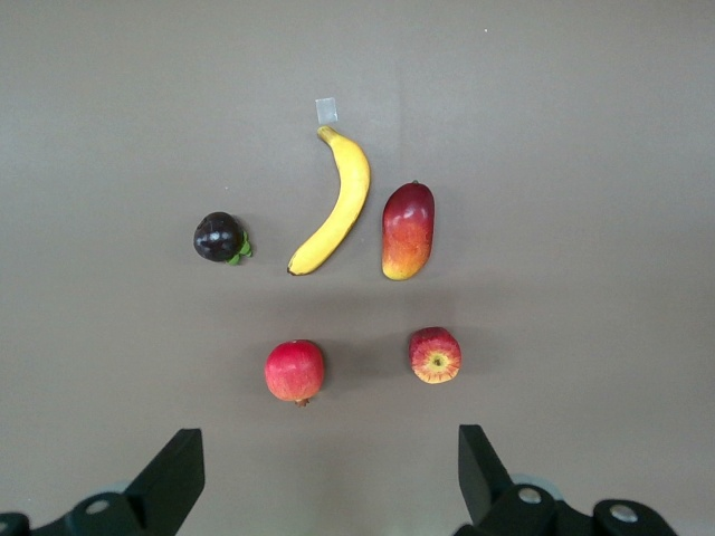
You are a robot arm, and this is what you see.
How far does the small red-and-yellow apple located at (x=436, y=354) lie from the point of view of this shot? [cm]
53.2 centimeters
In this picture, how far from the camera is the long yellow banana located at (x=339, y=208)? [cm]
53.1 centimeters
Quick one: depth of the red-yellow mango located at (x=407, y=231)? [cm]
51.3 centimeters
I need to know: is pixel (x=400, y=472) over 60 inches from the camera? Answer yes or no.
No
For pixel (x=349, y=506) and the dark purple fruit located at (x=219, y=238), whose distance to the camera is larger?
Pixel (x=349, y=506)
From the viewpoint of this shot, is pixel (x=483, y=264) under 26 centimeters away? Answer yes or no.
No
